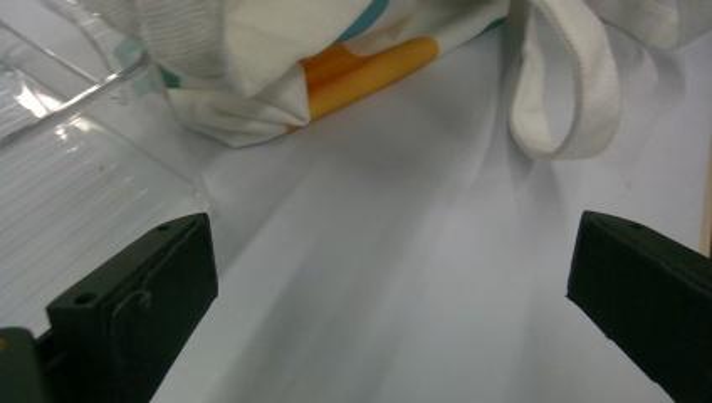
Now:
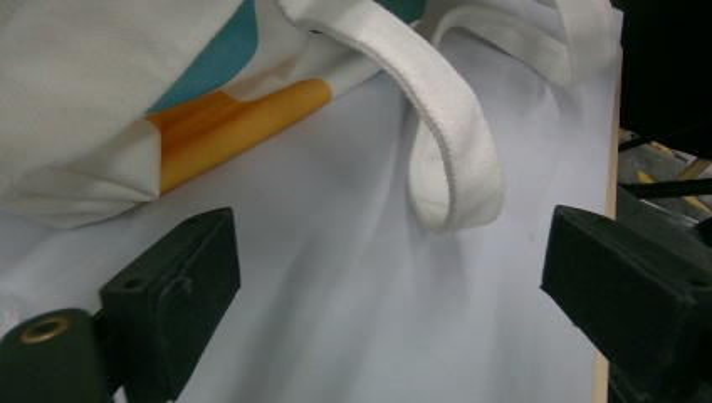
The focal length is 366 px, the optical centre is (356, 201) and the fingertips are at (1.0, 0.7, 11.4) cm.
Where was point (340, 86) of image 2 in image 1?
[446, 44]
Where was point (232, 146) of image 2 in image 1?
[356, 91]
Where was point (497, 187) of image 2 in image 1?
[615, 113]
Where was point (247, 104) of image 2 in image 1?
[365, 59]
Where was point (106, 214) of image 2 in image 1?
[265, 137]
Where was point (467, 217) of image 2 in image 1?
[586, 137]
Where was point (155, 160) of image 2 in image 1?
[305, 93]
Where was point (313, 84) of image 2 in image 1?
[422, 42]
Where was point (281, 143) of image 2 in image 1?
[393, 92]
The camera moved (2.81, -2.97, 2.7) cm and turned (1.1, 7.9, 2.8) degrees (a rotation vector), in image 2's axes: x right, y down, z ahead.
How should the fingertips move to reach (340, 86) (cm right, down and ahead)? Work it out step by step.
Match in image 1: (446, 44)
Lens distortion: small
With the camera's turn undone = (446, 44) rotated by (-1.1, -7.9, -2.8) degrees = (386, 53)
Shift in x = 386 - 340 = 46 px
Pixels from centre = 386 - 356 = 30 px
Depth = (focal length * move right - pixels from centre * move ahead) / shift = (366 * 2.81 - 30 * 2.7) / 46 = (1028.46 - 81) / 46 = 947.46 / 46 = 20.6 cm
Right of the camera = (x - centre x) * depth / focal length = (340 - 356) * 20.6 / 366 = -0.9 cm
Down from the camera = (y - centre y) * depth / focal length = (86 - 201) * 20.6 / 366 = -6.5 cm
From the fingertips = (right, down, depth) - fingertips = (-0.9, -6.5, 20.6) - (1.0, 0.7, 11.4) = (-1.9, -7.2, 9.2) cm
Between the fingers? no
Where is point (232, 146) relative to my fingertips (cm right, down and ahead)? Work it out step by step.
Match in image 1: (356, 91)
Lens distortion: small
With the camera's turn undone = (356, 91) rotated by (-1.1, -7.9, -2.8) degrees = (300, 99)
Shift in x = 300 - 232 = 68 px
Pixels from centre = 300 - 356 = -56 px
Depth = (focal length * move right - pixels from centre * move ahead) / shift = (366 * 2.81 - (-56) * 2.7) / 68 = (1028.46 - (-151.2)) / 68 = 1179.66 / 68 = 17.3 cm
Right of the camera = (x - centre x) * depth / focal length = (232 - 356) * 17.3 / 366 = -5.9 cm
Down from the camera = (y - centre y) * depth / focal length = (146 - 201) * 17.3 / 366 = -2.6 cm
From the fingertips = (right, down, depth) - fingertips = (-5.9, -2.6, 17.3) - (1.0, 0.7, 11.4) = (-6.9, -3.3, 5.9) cm
Between the fingers? no
